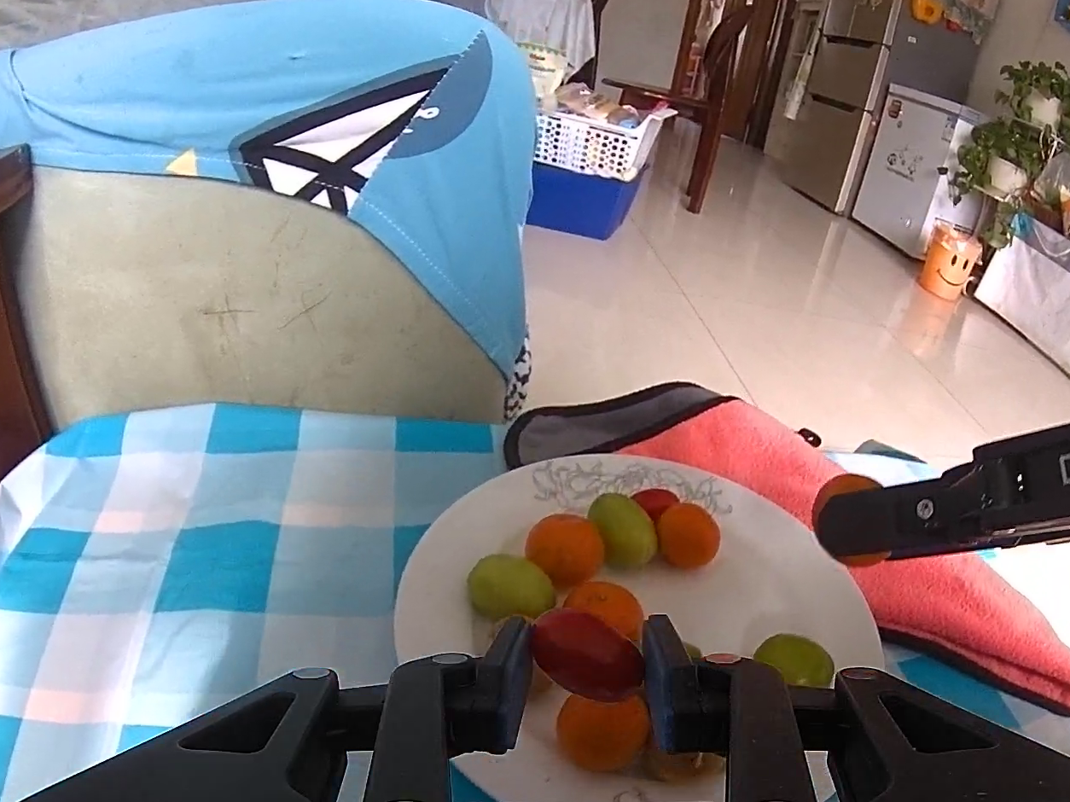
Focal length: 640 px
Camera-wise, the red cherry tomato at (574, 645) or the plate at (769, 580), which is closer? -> red cherry tomato
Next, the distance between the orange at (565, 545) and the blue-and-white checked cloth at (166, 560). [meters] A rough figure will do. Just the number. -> 0.19
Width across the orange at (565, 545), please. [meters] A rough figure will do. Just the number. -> 0.03
